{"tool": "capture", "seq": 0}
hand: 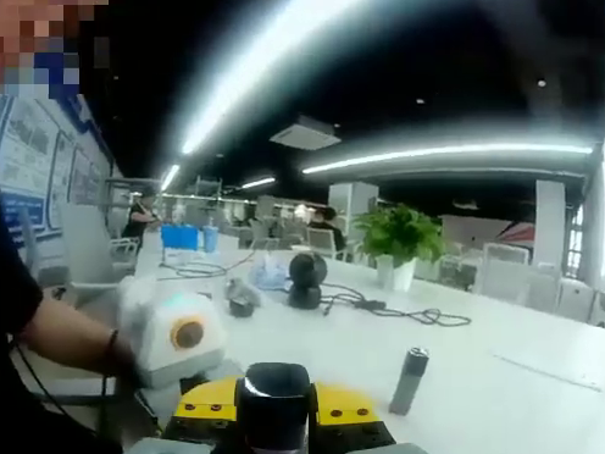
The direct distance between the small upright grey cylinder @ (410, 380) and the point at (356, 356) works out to 0.16 m.
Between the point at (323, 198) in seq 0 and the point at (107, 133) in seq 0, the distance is 4.56 m.
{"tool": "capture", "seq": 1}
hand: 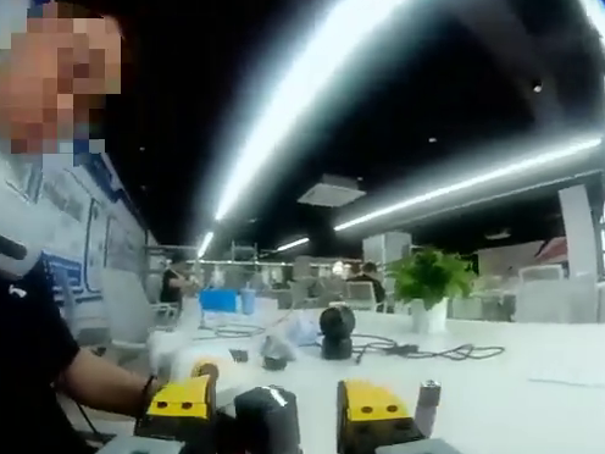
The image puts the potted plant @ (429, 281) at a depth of 0.78 m.
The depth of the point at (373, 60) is 1.84 m.
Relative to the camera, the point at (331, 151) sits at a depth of 3.33 m.
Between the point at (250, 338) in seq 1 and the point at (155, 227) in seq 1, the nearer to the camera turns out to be the point at (250, 338) in seq 1.
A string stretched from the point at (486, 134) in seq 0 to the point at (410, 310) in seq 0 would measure 3.66 m.
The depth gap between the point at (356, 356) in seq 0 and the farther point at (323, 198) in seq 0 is 5.24 m.
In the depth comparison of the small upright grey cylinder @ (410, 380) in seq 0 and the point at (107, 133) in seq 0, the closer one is the small upright grey cylinder @ (410, 380) in seq 0.
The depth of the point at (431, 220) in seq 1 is 5.08 m.
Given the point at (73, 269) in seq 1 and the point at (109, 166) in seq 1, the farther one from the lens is the point at (109, 166) in seq 1.
